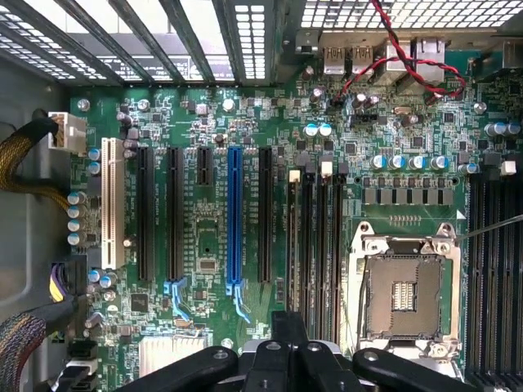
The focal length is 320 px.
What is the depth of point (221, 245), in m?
0.22
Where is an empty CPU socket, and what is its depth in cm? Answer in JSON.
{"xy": [404, 295], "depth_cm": 22.1}
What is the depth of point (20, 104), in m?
0.19
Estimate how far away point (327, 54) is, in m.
0.20
